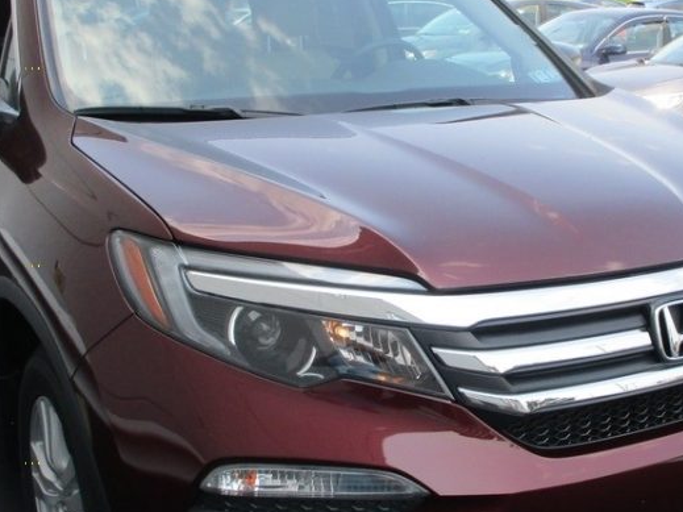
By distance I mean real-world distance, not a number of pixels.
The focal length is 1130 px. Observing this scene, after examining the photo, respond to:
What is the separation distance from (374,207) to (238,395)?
0.52 metres

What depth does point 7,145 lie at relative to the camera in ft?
10.2

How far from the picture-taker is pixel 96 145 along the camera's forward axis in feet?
8.96

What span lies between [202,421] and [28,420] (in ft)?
3.08

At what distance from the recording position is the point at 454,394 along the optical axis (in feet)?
6.96

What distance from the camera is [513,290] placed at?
219 cm

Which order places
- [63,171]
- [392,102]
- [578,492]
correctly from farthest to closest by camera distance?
[392,102]
[63,171]
[578,492]

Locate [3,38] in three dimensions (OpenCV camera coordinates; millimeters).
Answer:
(-1039, -668, 3536)

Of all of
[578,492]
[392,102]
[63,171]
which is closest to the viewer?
[578,492]

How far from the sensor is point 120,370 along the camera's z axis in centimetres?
226

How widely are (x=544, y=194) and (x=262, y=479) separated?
904 mm

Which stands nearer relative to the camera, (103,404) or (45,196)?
(103,404)

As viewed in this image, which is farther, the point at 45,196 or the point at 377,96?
the point at 377,96

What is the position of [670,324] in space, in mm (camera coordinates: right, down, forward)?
(673, 140, 2274)

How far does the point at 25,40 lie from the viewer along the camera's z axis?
318 cm

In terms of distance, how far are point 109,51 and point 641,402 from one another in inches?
69.0

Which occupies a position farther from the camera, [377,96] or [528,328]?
[377,96]

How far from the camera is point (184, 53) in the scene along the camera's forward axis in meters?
3.22

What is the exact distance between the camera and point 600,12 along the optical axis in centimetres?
1450

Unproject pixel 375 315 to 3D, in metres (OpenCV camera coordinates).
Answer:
(0.07, 0.11, 2.15)

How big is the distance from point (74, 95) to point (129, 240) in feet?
2.60

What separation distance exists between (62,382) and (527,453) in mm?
1020

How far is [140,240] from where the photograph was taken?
2339 mm
